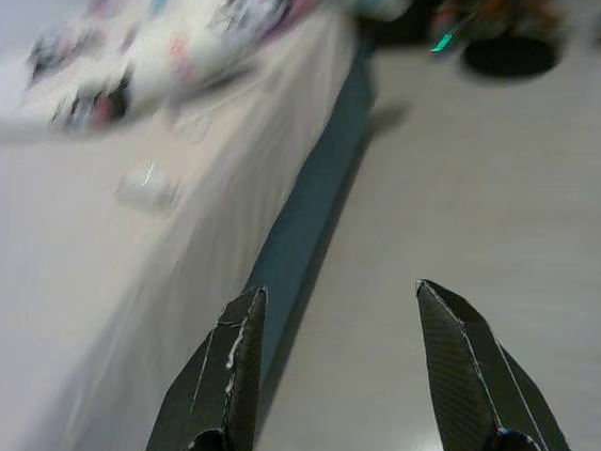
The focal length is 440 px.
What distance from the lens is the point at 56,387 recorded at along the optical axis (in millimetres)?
486

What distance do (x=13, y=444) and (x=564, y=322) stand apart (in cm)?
90.1

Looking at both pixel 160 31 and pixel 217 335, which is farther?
pixel 160 31

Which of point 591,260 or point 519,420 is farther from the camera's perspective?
point 591,260

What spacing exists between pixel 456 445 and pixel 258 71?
0.801 metres

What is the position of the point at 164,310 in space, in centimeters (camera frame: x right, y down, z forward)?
(-18.6, 11.6, 60.4)

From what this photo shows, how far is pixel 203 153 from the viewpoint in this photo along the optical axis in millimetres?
721

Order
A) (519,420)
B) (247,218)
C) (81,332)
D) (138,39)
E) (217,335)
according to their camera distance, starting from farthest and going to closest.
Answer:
(138,39) → (247,218) → (81,332) → (217,335) → (519,420)

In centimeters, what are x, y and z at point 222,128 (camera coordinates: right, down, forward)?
(-13.2, -16.3, 74.1)

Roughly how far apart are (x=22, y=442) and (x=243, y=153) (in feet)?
1.560

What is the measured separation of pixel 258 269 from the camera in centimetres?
81.1

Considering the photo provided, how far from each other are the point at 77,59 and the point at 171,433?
1.258 metres

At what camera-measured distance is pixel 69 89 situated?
3.229 feet

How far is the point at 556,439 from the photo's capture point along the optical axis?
0.216 ft

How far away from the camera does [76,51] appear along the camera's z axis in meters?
1.148

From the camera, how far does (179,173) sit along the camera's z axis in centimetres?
72.5

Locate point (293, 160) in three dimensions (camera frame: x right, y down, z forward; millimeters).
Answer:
(-15, -125, 853)

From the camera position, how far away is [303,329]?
999mm

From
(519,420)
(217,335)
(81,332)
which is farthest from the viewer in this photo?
(81,332)

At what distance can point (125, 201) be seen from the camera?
2.272 ft

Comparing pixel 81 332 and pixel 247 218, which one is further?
pixel 247 218

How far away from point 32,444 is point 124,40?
3.125 feet

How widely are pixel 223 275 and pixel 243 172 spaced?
17.1 centimetres
